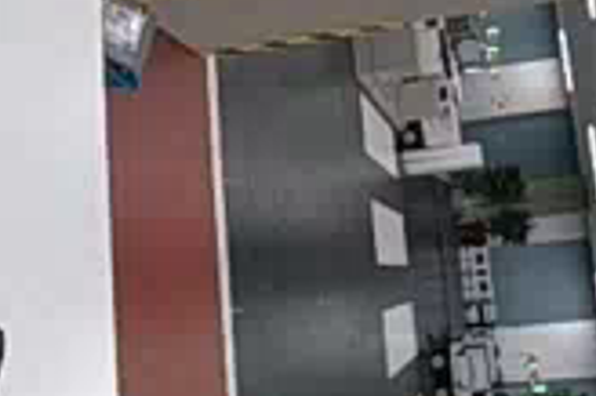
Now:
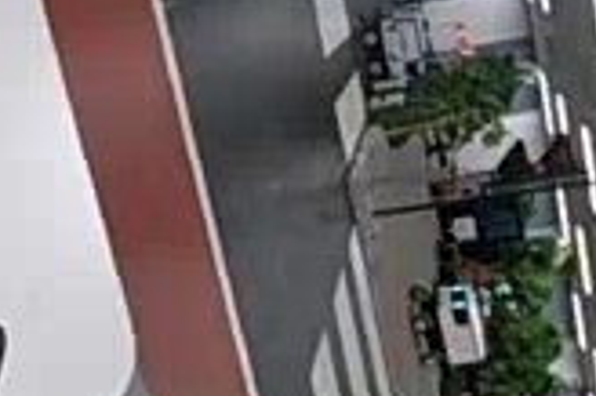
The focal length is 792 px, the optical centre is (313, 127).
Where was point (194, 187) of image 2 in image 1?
out of view
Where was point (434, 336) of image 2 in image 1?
out of view
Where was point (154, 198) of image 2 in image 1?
out of view
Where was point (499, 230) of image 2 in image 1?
out of view
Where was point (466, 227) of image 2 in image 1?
out of view
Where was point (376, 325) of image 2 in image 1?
out of view
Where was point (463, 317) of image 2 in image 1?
out of view
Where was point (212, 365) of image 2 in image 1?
out of view
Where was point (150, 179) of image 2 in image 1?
out of view
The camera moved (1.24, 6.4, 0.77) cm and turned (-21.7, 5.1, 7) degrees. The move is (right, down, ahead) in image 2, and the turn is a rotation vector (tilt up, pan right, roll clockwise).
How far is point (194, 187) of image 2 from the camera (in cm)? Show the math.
Match in image 1: out of view, so can't triangulate
Estimated depth ≈ 340.1 cm
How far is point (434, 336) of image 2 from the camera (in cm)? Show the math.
Match in image 1: out of view, so can't triangulate
Estimated depth ≈ 870.0 cm
